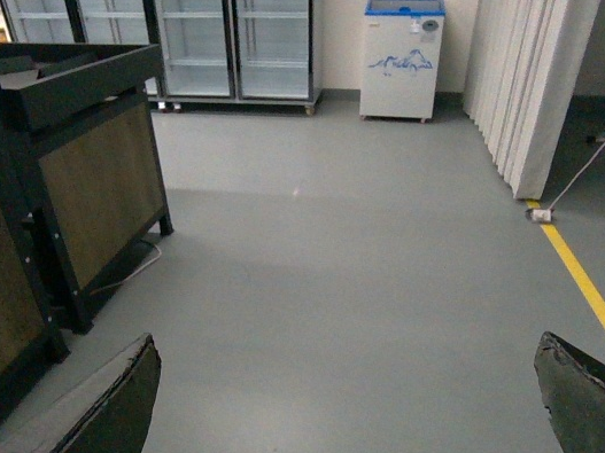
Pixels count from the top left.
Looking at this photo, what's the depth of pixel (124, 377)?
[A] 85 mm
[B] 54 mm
[A]
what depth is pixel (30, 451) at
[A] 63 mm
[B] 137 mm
[A]
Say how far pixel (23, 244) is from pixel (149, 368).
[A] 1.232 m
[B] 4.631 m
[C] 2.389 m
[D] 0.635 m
[A]
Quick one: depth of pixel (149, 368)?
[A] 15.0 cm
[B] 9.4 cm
[B]
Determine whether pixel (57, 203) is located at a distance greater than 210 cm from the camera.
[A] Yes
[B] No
[B]
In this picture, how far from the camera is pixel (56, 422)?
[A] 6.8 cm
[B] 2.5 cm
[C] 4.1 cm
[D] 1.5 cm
[A]
